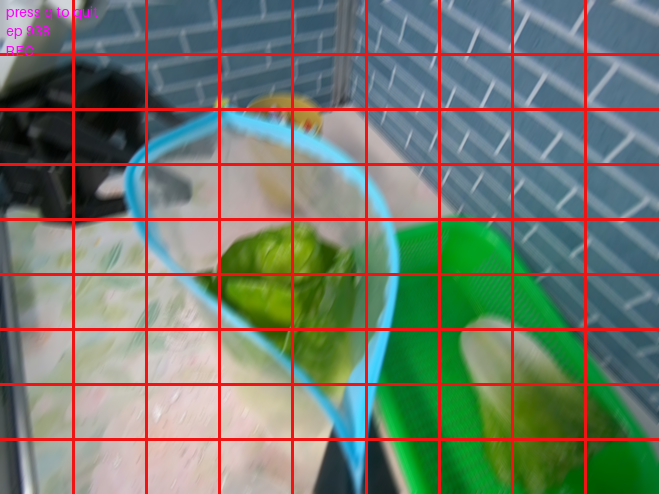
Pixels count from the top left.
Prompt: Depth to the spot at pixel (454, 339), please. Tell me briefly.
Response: Maybe 0.426 meters.

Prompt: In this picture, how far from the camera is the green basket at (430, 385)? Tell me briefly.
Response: Its depth is about 0.388 meters.

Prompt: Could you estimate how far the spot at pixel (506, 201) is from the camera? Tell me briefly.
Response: Looks like 0.479 meters.

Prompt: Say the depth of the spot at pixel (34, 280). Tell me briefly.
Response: Approximately 0.436 meters.

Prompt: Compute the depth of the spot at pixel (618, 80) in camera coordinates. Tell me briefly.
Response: The depth is 0.308 meters.

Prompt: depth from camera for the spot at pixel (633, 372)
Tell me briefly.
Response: Estimated at 0.383 meters.

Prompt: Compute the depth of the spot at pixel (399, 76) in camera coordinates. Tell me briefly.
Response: Depth: 0.585 meters.

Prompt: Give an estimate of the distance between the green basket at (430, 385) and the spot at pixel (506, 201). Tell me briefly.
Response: Close to 0.325 meters.

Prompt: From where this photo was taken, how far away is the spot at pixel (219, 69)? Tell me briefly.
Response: It's about 0.582 meters away.

